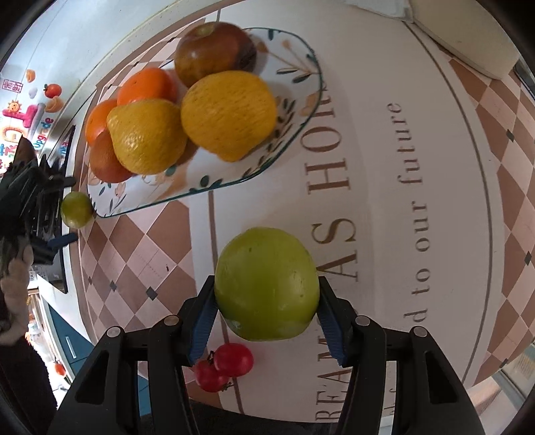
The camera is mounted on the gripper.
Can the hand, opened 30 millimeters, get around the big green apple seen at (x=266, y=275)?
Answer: no
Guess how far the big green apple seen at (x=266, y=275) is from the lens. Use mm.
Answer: 85 millimeters
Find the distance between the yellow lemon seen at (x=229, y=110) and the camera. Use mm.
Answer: 92 millimeters
